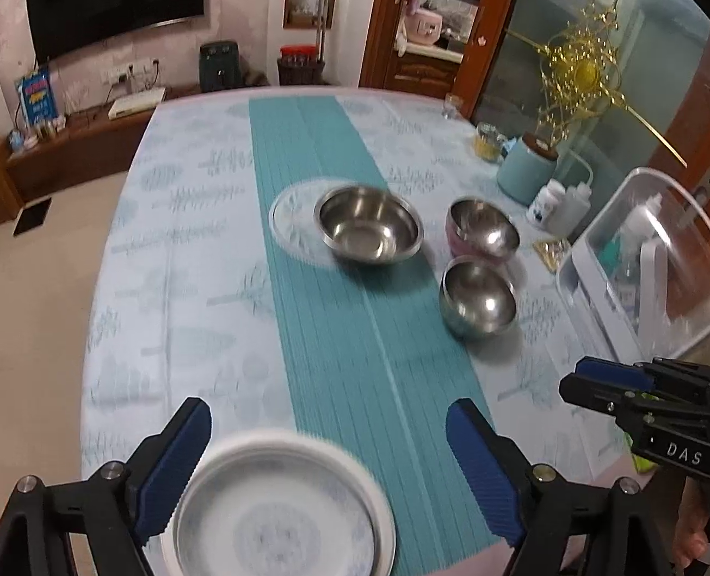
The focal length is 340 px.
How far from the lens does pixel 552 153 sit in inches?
22.52

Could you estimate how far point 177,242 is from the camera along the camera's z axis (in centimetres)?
43.9

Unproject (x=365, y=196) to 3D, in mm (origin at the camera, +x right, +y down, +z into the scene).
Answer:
(18, -139, 498)

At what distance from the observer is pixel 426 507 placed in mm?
295

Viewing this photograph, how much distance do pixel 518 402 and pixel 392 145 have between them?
56.8 cm

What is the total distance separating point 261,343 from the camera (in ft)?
1.227

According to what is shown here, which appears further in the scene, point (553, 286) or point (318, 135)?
point (318, 135)

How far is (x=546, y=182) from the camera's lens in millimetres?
598

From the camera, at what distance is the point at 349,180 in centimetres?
58.1

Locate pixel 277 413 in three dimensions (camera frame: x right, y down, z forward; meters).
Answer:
(-0.081, 0.133, 0.330)

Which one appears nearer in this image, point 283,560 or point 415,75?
point 283,560

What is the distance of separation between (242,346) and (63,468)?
1.120 meters

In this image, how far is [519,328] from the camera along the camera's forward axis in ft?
1.500

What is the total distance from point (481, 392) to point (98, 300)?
1.727 feet

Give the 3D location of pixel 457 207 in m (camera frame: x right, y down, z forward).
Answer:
(0.160, -0.126, 0.495)

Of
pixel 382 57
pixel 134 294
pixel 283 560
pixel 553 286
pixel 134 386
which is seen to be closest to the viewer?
pixel 283 560

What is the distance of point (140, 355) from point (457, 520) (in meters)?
0.414

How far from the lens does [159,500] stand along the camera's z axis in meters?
0.064

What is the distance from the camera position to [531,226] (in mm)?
619

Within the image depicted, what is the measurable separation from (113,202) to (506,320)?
75.68 inches

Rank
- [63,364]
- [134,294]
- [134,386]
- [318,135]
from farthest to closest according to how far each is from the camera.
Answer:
[63,364], [318,135], [134,294], [134,386]

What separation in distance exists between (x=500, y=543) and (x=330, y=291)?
386 millimetres

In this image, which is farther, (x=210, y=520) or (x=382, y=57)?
(x=382, y=57)
